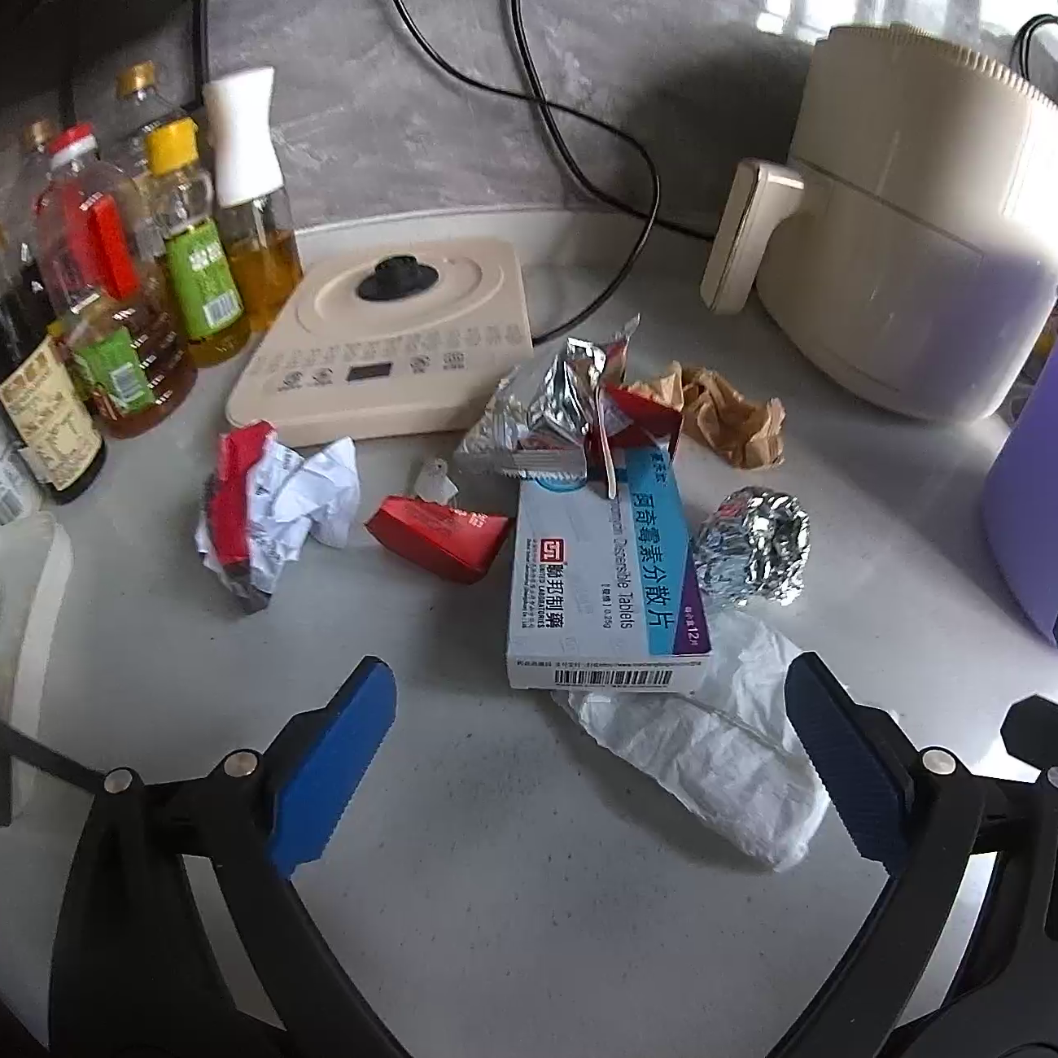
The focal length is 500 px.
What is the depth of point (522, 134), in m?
0.30
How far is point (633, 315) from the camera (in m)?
0.34
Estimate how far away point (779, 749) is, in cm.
14.9
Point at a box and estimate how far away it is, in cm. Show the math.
Location: (608, 611)
Edge pixels: (514, 565), (693, 570)
Span in the image = √((693 - 514)² + (570 - 565)²) = 179 px
Physical span ≈ 6.1 cm
Depth = focal length · physical span / span in the image = 500 · 6.1 / 179 = 17.0 cm
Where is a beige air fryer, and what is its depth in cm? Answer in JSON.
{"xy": [915, 237], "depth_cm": 19.8}
